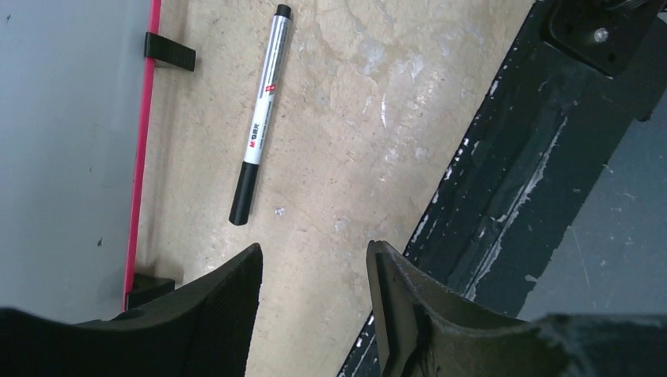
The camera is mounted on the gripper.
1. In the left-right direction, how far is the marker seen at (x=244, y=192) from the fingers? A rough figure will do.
5 centimetres to the left
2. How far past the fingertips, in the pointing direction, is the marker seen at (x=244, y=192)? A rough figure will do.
7 centimetres
